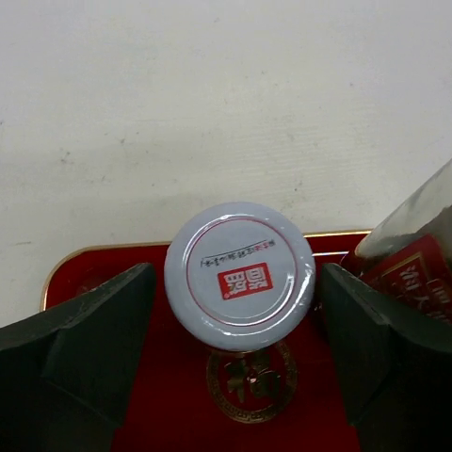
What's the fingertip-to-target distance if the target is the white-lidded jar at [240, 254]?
roughly 7 mm
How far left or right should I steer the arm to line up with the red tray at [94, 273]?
93 mm to the left
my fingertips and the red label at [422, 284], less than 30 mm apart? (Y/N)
N
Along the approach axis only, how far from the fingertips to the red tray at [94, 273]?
roughly 45 mm
